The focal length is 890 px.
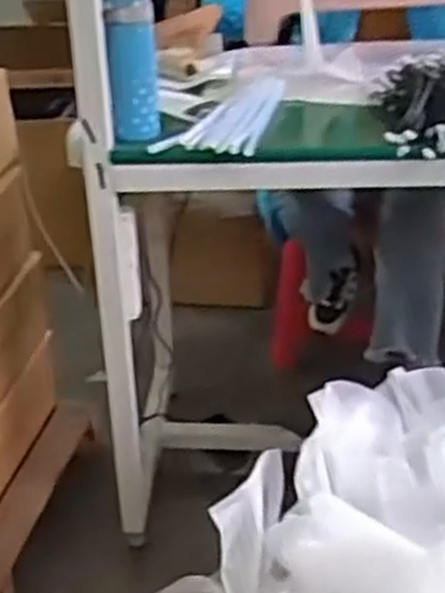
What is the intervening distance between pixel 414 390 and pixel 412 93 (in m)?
0.531

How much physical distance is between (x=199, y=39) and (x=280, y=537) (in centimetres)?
123.8

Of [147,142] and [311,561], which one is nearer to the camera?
[311,561]

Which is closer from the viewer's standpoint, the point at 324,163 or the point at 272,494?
the point at 272,494

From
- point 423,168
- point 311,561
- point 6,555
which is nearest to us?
point 311,561

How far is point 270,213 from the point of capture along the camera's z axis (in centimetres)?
193.8

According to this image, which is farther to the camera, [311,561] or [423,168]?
[423,168]

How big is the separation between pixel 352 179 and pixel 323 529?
2.072 feet

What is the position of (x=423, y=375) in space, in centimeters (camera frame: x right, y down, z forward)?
(23.7, 9.4, 107.5)

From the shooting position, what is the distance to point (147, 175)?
132.3cm

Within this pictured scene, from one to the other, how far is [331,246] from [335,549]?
1.410 meters

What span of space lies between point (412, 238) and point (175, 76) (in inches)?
23.09

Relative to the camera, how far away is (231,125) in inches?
51.78

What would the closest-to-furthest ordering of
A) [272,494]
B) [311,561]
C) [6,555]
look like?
[311,561] < [272,494] < [6,555]

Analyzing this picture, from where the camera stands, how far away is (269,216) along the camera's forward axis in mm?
1945

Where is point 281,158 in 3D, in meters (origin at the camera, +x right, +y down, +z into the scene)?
(0.082, -0.195, 1.290)

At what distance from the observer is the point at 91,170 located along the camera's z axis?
1.337 meters

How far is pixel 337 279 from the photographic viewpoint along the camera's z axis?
205.4 cm

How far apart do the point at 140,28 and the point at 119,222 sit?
28.5 centimetres

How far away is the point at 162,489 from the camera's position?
1824mm

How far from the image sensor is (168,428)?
184.0cm

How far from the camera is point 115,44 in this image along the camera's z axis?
1.294 meters

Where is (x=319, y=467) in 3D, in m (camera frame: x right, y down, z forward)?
(0.099, 0.175, 0.915)
